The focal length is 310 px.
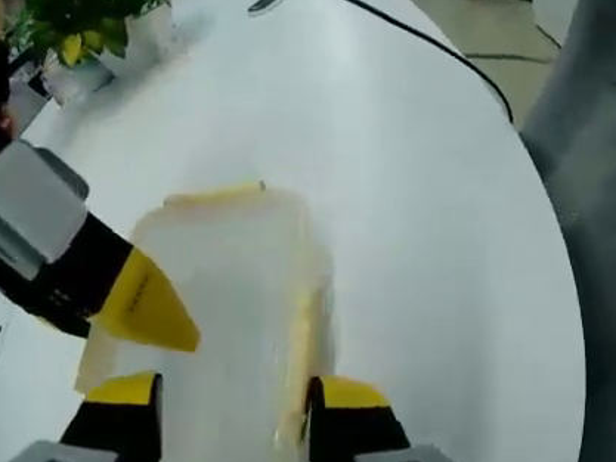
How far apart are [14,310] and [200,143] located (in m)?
0.322

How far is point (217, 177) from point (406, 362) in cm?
21.8

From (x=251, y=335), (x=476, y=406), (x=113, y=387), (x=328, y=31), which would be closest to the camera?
(x=113, y=387)

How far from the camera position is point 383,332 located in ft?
0.565

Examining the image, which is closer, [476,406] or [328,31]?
[476,406]

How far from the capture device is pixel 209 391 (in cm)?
16.9

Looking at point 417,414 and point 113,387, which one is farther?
point 417,414

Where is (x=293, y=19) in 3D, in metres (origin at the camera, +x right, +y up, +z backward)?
(-0.005, 0.365, -0.453)

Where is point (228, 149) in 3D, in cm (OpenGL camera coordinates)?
(-7.7, 8.1, -29.3)

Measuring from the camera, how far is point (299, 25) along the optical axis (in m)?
0.430

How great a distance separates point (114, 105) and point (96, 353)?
1.725 ft

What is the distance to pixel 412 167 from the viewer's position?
0.230 meters

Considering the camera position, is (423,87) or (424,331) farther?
(423,87)

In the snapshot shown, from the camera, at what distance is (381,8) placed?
411 millimetres

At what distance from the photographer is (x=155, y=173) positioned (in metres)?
0.304

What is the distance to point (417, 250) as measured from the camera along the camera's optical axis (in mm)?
195

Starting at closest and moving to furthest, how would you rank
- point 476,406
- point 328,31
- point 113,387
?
point 113,387
point 476,406
point 328,31

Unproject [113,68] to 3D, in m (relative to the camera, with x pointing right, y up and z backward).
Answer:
(-0.412, 0.372, -0.524)

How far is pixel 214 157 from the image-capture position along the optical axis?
0.959 feet

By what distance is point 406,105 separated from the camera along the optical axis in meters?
0.268

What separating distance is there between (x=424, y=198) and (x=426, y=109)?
0.102 metres

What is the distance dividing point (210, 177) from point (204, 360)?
0.549ft

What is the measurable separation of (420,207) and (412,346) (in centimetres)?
9.5
